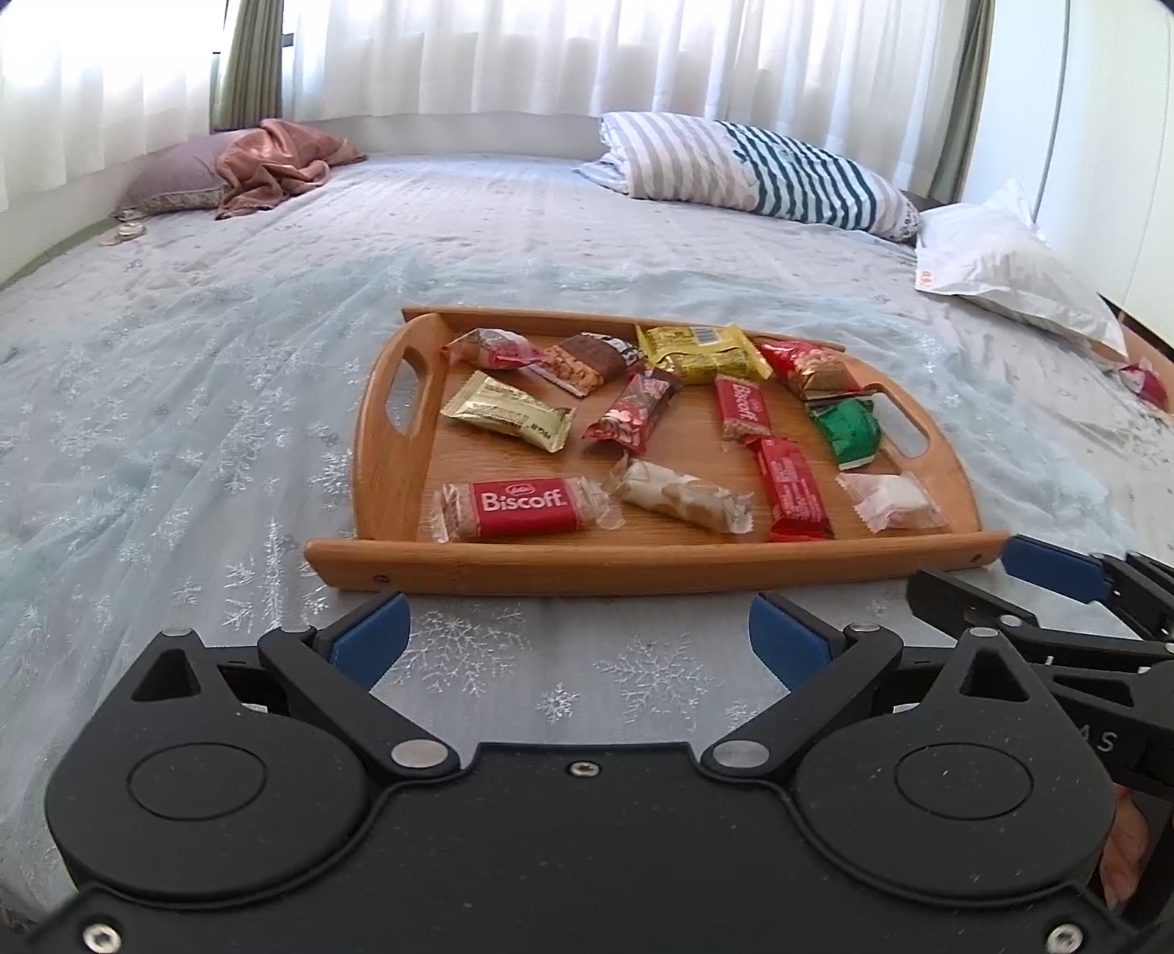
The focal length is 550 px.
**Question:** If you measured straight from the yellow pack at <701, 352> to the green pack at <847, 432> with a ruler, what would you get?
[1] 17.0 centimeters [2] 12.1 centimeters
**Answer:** 2

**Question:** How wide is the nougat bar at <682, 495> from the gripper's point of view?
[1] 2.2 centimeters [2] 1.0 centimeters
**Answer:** 1

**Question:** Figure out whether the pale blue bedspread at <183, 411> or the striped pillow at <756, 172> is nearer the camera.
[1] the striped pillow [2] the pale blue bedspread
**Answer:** 2

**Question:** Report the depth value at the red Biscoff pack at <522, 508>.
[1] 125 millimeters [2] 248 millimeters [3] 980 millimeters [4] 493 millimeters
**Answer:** 2

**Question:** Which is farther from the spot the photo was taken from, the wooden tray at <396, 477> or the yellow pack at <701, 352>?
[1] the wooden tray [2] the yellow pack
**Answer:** 2

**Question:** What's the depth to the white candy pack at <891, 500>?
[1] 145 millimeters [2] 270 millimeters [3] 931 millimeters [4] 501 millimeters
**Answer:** 2

